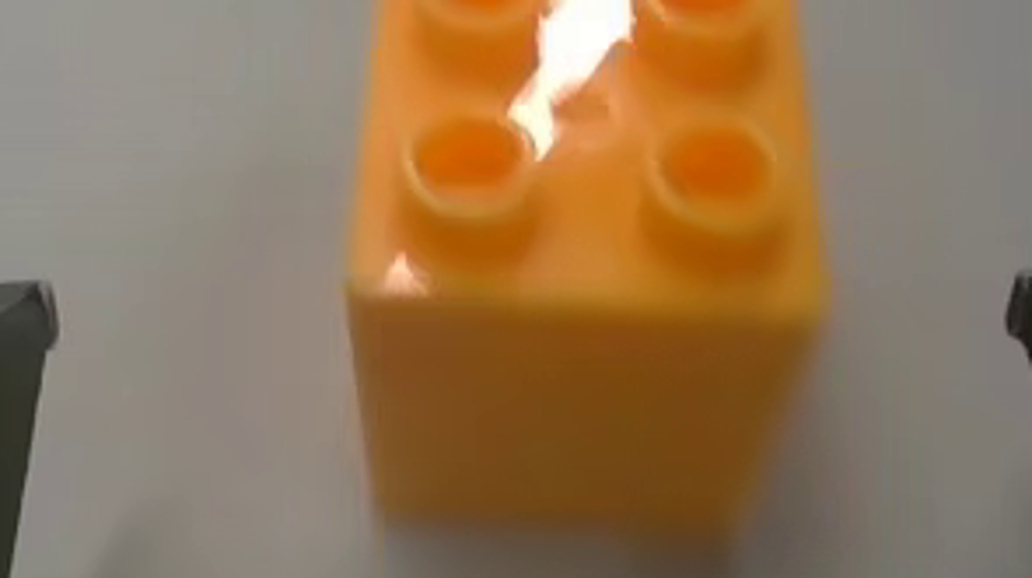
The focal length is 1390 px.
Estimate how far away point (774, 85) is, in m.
0.099
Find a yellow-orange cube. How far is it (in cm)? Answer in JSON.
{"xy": [585, 232], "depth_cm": 9.2}
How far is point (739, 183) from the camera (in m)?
0.093
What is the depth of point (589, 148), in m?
0.097
